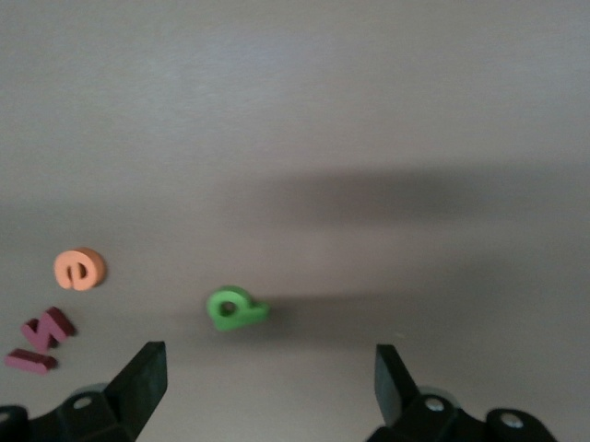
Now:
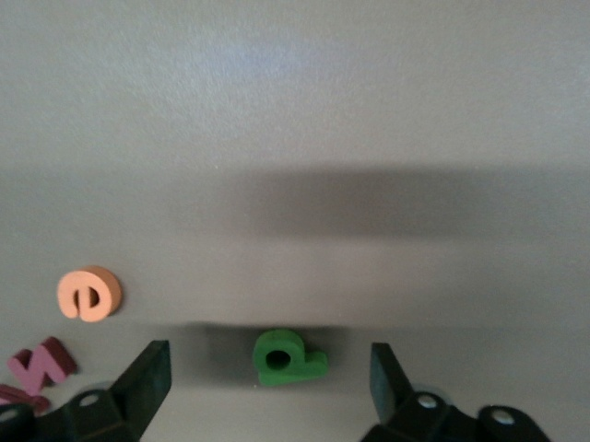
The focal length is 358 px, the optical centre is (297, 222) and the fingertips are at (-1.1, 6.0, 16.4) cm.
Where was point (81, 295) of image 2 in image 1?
[72, 269]
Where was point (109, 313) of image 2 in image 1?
[96, 283]
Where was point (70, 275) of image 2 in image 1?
[63, 255]
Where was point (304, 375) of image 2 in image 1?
[250, 320]
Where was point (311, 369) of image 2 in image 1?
[254, 315]
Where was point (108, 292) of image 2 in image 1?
[93, 266]
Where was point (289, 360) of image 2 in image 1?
[236, 308]
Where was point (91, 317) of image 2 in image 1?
[82, 286]
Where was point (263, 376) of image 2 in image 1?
[218, 323]
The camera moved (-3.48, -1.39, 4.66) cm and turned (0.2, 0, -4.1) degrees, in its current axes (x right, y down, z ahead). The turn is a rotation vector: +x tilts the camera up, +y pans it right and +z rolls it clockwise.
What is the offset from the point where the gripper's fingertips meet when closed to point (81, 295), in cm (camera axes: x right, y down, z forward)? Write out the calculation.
Match in image 1: (72, 269)
Lens distortion: small
With the camera's turn undone = (72, 269) rotated by (-0.2, 0, 4.1) degrees = (69, 254)
Parallax in y = 254 - 295 = -41 px
Pixels from centre = 254 - 222 = 32 px
Depth = (focal length * move down - pixels from centre * move ahead) / parallax = (358 * (-1.39) - 32 * 4.66) / (-41) = (-497.62 - 149.12) / (-41) = -646.74 / (-41) = 15.8 cm
Right of the camera = (x - centre x) * depth / focal length = (81 - 297) * 15.8 / 358 = -9.5 cm
Down from the camera = (y - centre y) * depth / focal length = (295 - 222) * 15.8 / 358 = 3.2 cm
From the fingertips = (right, down, depth) - fingertips = (-9.5, 3.2, 15.8) - (-1.1, 6.0, 16.4) = (-8.4, -2.8, -0.6) cm
Between the fingers? no
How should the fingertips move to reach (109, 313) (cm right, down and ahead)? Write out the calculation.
Match in image 1: (96, 283)
Lens distortion: small
With the camera's turn undone = (96, 283) rotated by (-0.2, 0, 4.1) degrees = (92, 270)
Parallax in y = 270 - 313 = -43 px
Pixels from centre = 270 - 222 = 48 px
Depth = (focal length * move down - pixels from centre * move ahead) / parallax = (358 * (-1.39) - 48 * 4.66) / (-43) = (-497.62 - 223.68) / (-43) = -721.3 / (-43) = 16.8 cm
Right of the camera = (x - centre x) * depth / focal length = (109 - 297) * 16.8 / 358 = -8.8 cm
Down from the camera = (y - centre y) * depth / focal length = (313 - 222) * 16.8 / 358 = 4.3 cm
From the fingertips = (right, down, depth) - fingertips = (-8.8, 4.3, 16.8) - (-1.1, 6.0, 16.4) = (-7.7, -1.7, 0.4) cm
Between the fingers? no
